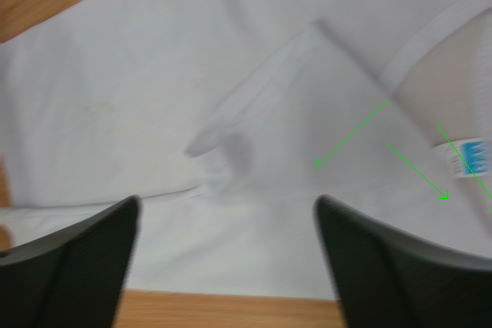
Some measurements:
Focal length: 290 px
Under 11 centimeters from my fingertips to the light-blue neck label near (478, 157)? No
